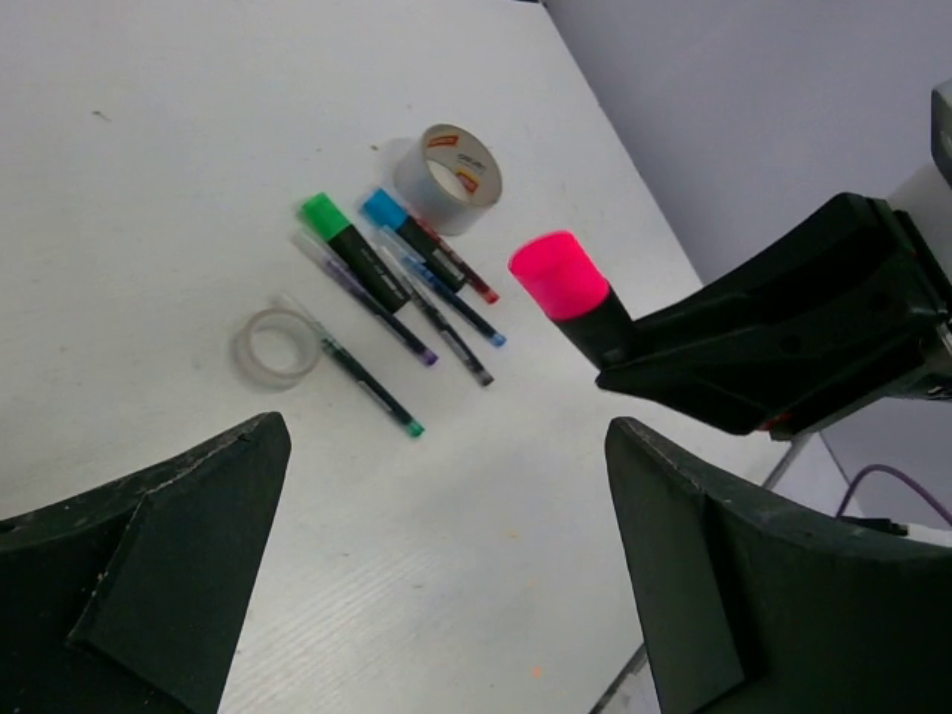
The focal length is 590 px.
* **gripper opening for the grey tape roll near x=444, y=197:** 0.077 m
* **lens-to-grey tape roll near x=444, y=197 distance:** 0.473 m
